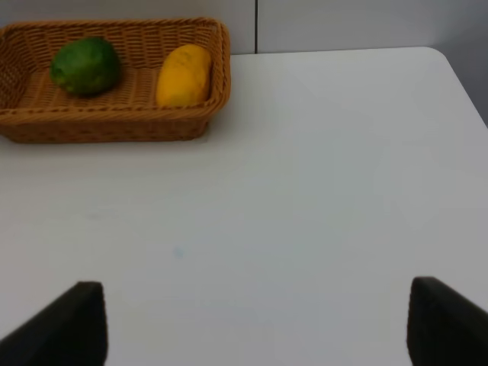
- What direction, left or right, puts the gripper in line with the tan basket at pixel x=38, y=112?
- left
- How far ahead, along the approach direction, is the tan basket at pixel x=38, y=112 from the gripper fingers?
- 14.9 in
